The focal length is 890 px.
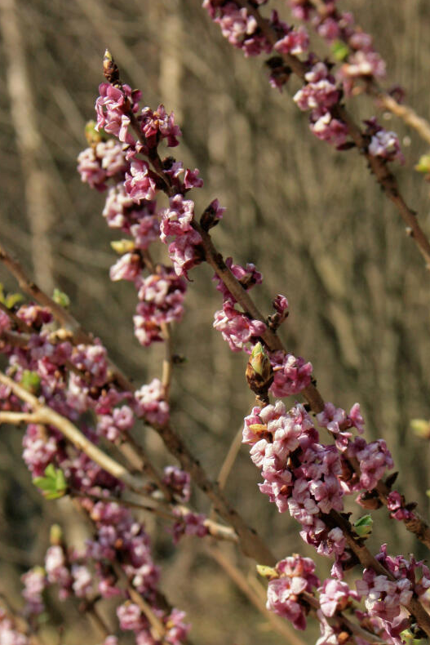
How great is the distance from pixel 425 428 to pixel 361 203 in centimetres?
542

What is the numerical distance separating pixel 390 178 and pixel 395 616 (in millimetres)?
1058

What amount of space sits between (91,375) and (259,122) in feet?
19.0

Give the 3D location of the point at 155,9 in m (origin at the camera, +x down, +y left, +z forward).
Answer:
(-2.47, 0.46, 7.45)

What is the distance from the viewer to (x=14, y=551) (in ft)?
27.1

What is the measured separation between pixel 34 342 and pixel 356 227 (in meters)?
5.76

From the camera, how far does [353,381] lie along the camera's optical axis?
730 centimetres

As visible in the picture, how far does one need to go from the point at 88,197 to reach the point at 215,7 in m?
7.47

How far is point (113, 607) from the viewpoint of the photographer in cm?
966

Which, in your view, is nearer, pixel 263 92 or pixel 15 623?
pixel 15 623

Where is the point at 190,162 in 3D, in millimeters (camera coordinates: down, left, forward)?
(-1231, 180, 7163)

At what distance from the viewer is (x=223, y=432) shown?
7.87 metres

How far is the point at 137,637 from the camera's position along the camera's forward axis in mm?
1988

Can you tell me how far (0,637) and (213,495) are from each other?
0.84m

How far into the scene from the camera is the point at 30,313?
1811mm

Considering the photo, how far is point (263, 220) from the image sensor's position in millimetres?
7332

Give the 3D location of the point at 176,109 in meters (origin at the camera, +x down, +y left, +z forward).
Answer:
(-1.70, 0.30, 7.47)

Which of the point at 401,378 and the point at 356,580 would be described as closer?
the point at 356,580

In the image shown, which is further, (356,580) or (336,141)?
(336,141)

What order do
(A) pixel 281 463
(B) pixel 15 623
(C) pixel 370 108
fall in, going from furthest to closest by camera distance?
(C) pixel 370 108
(B) pixel 15 623
(A) pixel 281 463

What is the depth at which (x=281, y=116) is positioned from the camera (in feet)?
24.7

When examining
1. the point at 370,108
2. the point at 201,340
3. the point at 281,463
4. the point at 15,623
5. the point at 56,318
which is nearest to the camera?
the point at 281,463

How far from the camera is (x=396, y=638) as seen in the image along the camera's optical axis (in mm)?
1137
